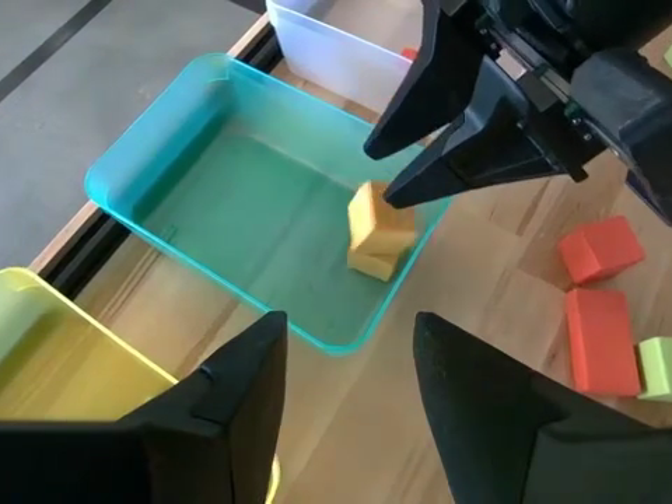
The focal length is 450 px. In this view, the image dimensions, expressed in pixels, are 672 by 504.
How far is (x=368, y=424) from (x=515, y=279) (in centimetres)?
13.2

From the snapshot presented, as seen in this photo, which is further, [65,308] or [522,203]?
[522,203]

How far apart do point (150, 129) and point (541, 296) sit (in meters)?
0.267

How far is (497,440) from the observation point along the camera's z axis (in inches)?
2.79

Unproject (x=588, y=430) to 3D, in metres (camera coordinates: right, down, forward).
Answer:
(0.032, 0.023, 0.058)

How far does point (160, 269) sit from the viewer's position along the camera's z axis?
29.8 cm

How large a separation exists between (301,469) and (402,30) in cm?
34.4

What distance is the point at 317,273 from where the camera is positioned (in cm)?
29.7

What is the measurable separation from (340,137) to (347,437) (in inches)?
7.22

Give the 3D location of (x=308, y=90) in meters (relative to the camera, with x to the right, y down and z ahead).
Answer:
(-0.022, -0.129, 0.362)

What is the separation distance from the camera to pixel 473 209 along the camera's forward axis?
31.8cm

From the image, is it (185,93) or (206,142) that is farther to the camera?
(206,142)

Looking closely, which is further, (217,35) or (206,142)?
(217,35)

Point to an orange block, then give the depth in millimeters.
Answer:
[380, 231], 252 millimeters

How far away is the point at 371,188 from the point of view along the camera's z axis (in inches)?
10.35

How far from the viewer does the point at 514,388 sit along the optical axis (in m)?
0.071

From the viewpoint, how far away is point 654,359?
253 millimetres

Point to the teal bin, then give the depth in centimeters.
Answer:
(189, 168), 32.6 centimeters

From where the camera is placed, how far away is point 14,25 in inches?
62.57
